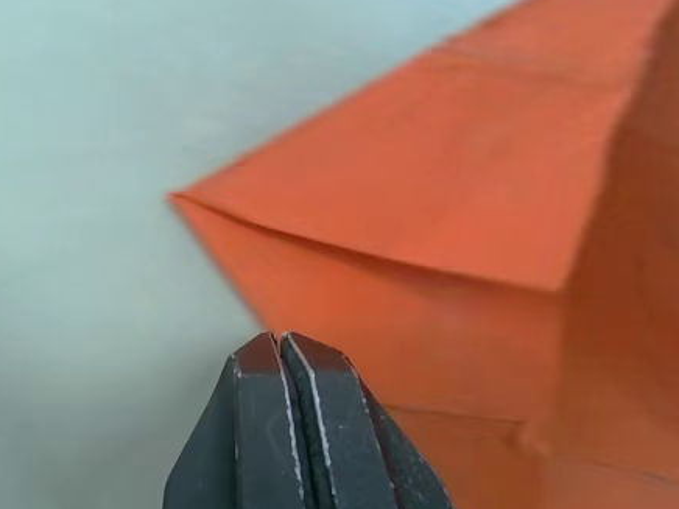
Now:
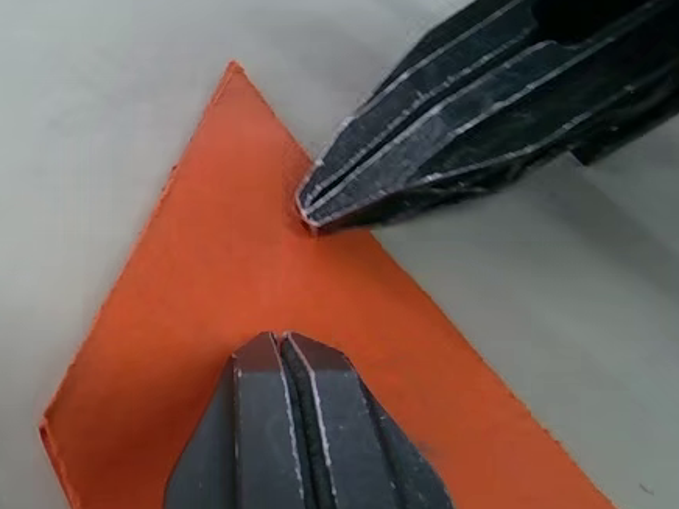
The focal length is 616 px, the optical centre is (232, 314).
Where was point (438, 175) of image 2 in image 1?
moved
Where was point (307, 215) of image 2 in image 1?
moved
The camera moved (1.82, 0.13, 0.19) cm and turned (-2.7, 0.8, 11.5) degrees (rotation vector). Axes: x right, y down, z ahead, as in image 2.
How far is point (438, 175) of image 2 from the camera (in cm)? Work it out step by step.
Same point in image 1: it moved, so can't triangulate
Depth ≈ 10.4 cm
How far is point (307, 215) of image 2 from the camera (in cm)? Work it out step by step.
Same point in image 1: it moved, so can't triangulate
Depth ≈ 11.2 cm
